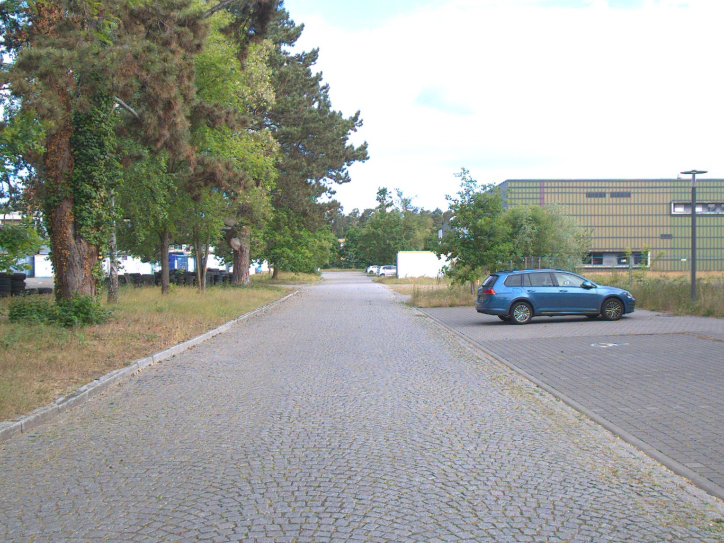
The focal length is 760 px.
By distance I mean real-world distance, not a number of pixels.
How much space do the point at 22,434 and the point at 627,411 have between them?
6.58m

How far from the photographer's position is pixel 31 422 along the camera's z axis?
7.91 m

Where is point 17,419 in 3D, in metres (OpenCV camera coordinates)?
(-3.50, 1.43, 7.74)

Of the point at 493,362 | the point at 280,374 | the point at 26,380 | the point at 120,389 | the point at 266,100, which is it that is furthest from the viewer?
the point at 266,100

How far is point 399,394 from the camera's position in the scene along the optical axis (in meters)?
9.36

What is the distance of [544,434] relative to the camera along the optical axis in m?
7.44

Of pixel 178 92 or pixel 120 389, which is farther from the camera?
pixel 178 92

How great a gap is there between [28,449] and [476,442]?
4040 mm

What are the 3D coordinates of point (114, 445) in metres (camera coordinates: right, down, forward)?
(-2.25, 1.50, 6.93)

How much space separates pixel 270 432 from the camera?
7.39m

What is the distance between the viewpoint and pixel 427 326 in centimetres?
2095

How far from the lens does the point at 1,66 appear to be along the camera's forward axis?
446 inches

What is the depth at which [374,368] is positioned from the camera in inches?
469

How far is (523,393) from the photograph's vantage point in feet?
33.2

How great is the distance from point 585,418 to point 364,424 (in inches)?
104

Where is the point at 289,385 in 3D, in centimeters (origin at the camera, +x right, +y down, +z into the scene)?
(-96, 145, 1019)

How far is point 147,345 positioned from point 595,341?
9327 mm

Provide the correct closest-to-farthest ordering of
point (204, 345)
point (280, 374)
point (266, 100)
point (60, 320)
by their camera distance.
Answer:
point (280, 374) < point (60, 320) < point (204, 345) < point (266, 100)

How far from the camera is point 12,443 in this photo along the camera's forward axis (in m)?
7.25

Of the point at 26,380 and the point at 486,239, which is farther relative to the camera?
the point at 486,239

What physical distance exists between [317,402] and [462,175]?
25540mm

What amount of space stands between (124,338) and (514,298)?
11331mm

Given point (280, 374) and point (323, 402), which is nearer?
point (323, 402)
